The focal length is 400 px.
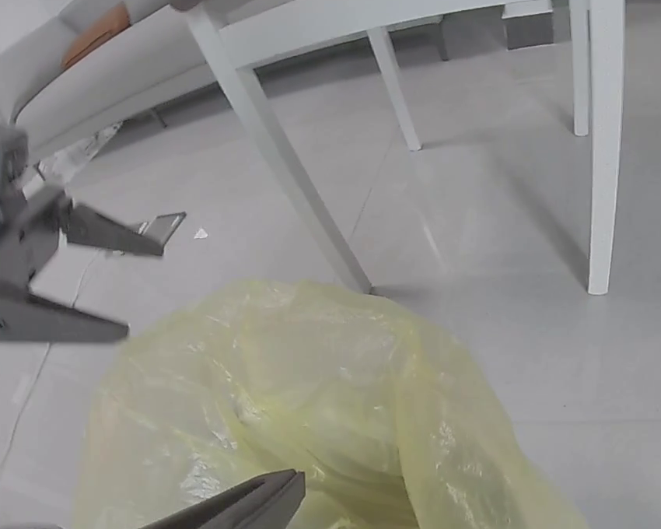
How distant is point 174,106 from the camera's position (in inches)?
78.74

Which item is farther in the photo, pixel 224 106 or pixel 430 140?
pixel 224 106

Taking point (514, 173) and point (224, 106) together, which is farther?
point (224, 106)

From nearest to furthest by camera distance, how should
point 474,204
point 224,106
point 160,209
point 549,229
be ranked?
point 549,229, point 474,204, point 160,209, point 224,106

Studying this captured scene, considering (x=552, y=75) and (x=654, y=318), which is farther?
(x=552, y=75)

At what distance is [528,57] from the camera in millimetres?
916

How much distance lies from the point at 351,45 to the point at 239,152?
67.1 centimetres

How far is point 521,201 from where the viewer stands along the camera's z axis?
58.1 centimetres

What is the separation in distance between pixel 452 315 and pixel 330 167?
510 millimetres

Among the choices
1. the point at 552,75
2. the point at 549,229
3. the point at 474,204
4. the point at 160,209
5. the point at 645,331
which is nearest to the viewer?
the point at 645,331

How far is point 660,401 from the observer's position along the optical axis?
304mm

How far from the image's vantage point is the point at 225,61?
37.3 cm

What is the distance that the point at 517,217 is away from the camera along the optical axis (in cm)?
56.4

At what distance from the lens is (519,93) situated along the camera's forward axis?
806 mm

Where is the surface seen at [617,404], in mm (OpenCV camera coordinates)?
(284, 149, 328)

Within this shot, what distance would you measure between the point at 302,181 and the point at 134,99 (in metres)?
1.52

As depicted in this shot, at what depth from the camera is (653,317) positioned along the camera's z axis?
1.183 feet

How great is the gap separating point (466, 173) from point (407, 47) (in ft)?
2.67

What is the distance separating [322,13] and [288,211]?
562 mm

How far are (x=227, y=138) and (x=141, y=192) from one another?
1.113 ft

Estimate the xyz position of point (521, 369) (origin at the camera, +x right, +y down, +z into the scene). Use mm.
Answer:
(209, 120, 412)

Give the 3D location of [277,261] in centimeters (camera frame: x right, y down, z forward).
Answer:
(-9.6, -0.5, 75.4)

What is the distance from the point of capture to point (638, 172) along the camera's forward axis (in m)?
0.51
